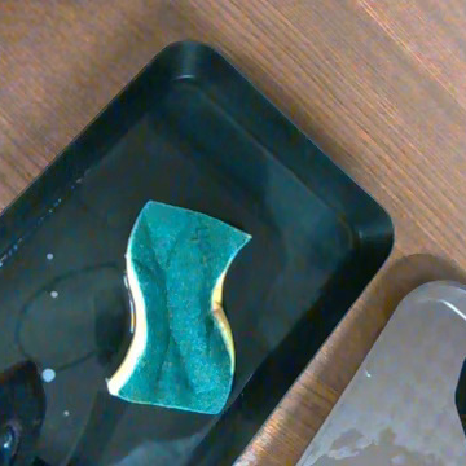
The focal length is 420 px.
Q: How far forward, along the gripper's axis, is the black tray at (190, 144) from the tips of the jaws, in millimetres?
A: 214 mm
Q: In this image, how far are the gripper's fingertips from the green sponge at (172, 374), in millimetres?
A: 155 mm
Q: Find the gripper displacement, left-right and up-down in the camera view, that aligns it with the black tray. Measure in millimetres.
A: 43 mm left and 1 mm up
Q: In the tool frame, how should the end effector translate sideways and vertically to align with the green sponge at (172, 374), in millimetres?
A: 45 mm left and 103 mm down
